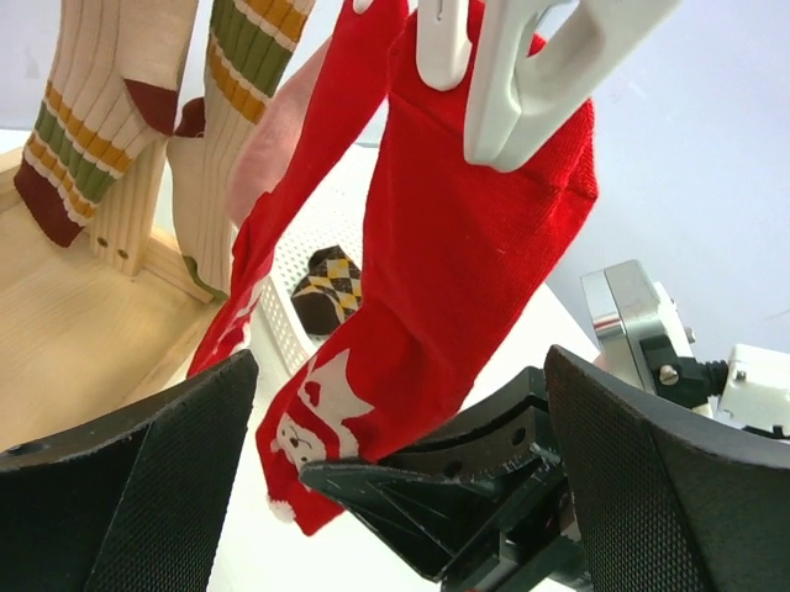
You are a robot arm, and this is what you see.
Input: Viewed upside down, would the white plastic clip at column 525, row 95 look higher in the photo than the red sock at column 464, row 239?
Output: no
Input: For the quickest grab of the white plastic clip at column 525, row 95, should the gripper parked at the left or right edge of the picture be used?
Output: right
